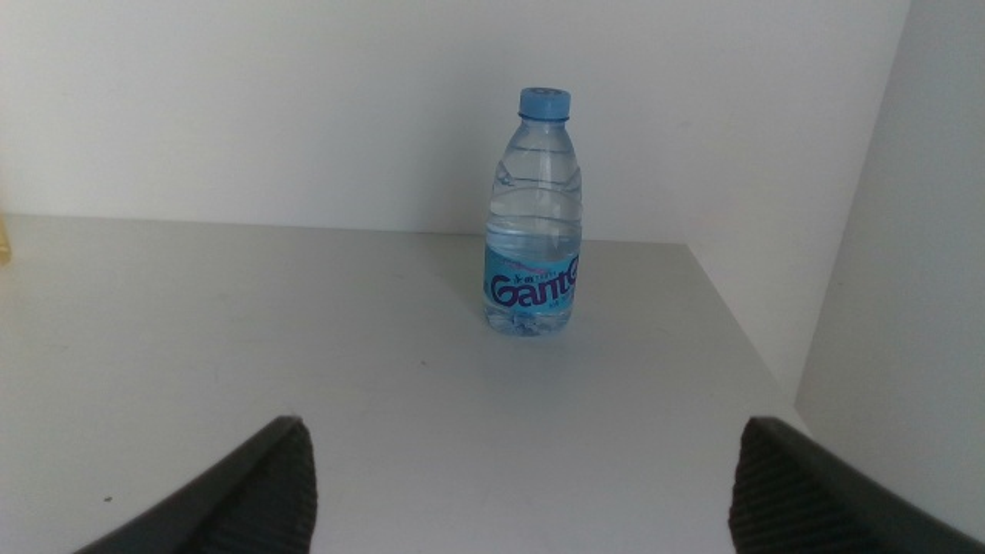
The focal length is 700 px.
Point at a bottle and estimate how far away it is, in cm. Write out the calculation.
Pixel: (534, 205)
Edge pixels: (528, 334), (541, 88)
Size in pixels = √((541 - 528)² + (334 - 88)²) = 246 px
Physical size ≈ 17.0 cm
Distance = focal length · physical size / size in pixels = 700 · 17.0 / 246 = 48.4 cm
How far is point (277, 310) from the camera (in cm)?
51.3
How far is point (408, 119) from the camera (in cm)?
61.2
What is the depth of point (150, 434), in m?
0.382
